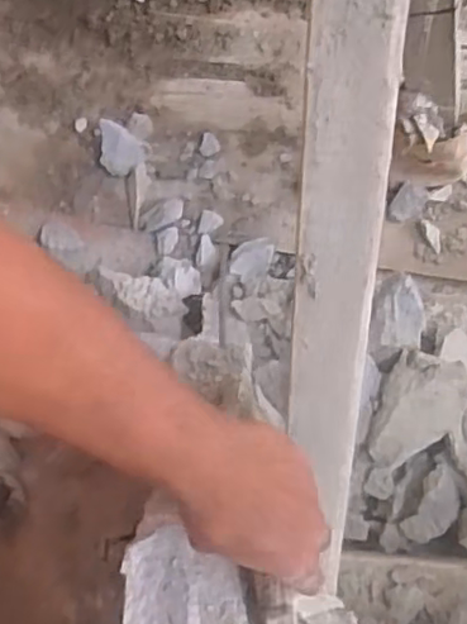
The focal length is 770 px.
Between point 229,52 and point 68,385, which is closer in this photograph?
point 68,385

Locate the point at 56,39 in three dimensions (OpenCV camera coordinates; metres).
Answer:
(-0.334, -0.516, 1.451)

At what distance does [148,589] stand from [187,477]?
0.171 meters

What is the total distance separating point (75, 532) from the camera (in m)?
1.144

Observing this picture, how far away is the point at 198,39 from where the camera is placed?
134.6 cm

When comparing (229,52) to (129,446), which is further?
(229,52)

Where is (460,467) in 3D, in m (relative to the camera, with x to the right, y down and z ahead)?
(0.272, 0.186, 0.917)

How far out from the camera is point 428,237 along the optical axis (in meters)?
1.242

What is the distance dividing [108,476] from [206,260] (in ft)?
1.211

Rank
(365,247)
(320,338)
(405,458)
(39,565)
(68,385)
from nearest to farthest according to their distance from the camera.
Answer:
(68,385) < (365,247) < (320,338) < (405,458) < (39,565)

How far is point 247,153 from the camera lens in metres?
1.296

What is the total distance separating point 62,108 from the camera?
1381 millimetres

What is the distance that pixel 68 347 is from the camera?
0.377m

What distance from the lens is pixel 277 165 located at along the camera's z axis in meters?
1.285

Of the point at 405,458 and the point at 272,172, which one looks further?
the point at 272,172

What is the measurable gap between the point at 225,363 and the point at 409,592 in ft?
1.042

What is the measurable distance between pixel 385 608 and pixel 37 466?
0.547m

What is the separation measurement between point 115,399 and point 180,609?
0.229 m

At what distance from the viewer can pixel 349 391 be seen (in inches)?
22.55

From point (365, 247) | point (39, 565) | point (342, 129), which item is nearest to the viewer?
point (342, 129)

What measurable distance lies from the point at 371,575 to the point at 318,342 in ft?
1.298

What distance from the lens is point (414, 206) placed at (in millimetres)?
1257

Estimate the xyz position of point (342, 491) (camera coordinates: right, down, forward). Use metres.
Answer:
(0.087, 0.141, 0.616)
